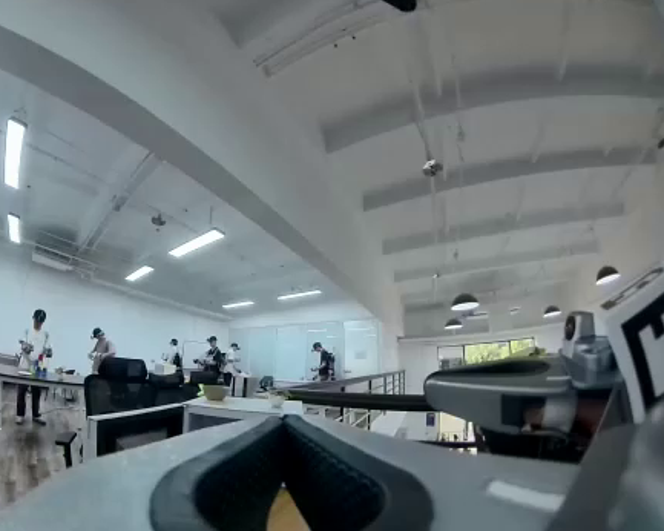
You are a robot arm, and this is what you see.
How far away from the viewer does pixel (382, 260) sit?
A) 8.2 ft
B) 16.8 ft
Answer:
B
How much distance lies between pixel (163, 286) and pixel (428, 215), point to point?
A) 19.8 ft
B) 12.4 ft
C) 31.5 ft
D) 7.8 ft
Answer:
A
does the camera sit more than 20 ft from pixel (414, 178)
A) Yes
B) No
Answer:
B
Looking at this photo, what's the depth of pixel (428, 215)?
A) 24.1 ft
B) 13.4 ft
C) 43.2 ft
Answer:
B
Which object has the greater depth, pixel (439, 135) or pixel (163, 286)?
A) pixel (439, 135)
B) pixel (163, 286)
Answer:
B
